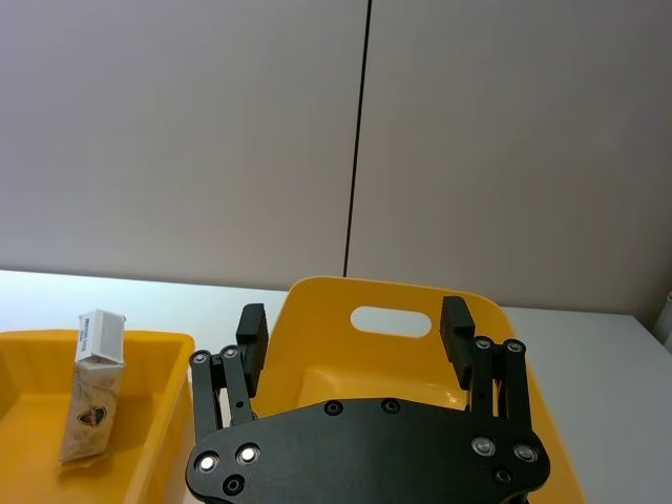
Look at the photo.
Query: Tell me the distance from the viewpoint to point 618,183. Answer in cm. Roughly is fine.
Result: 47 cm
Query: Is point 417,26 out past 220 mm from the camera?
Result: yes
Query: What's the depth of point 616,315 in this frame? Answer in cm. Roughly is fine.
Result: 58 cm
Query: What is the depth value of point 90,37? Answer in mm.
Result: 421 mm
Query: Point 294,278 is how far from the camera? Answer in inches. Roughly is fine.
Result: 23 in
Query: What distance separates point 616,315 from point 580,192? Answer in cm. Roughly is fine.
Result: 22 cm
